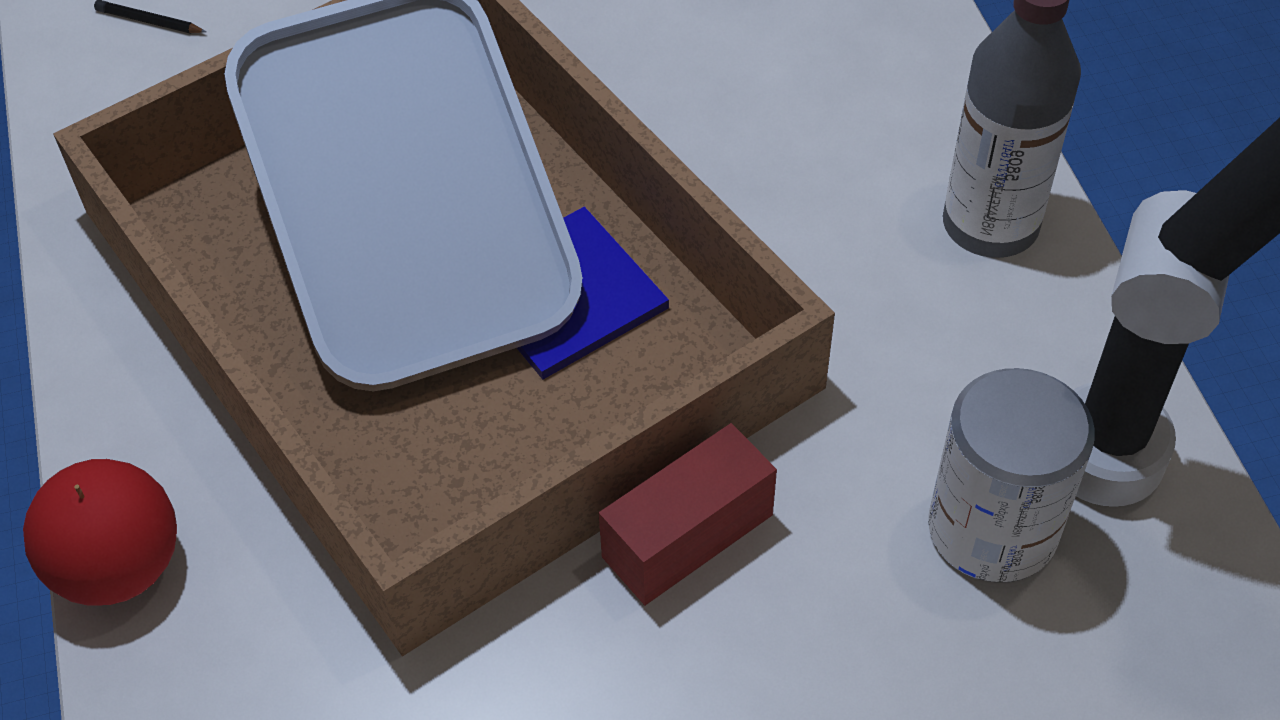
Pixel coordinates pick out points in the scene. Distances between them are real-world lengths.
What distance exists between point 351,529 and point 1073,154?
4.720 ft

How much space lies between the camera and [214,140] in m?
1.15

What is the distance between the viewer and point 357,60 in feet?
3.54

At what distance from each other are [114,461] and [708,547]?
1.086ft

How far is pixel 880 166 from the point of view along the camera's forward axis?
1148 millimetres

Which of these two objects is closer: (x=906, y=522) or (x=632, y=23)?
(x=906, y=522)

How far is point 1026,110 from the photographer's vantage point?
3.257 feet

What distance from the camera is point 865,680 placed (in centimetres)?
93.1

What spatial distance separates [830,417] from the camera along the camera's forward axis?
1031 mm

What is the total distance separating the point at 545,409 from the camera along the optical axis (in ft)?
3.39

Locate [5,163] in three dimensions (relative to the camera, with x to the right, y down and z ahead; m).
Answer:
(-0.789, -0.244, 2.145)

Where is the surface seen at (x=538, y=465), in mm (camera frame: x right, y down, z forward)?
(-60, 62, 1011)

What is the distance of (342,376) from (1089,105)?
1.41m

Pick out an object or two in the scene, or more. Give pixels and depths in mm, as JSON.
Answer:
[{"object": "pencil", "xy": [147, 17], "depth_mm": 1235}, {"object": "tray", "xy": [402, 187], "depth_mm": 1064}]

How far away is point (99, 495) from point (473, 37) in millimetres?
375

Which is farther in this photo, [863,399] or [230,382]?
[863,399]

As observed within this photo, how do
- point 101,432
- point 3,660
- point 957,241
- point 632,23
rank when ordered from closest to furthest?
point 101,432
point 957,241
point 632,23
point 3,660

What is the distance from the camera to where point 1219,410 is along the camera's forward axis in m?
1.90
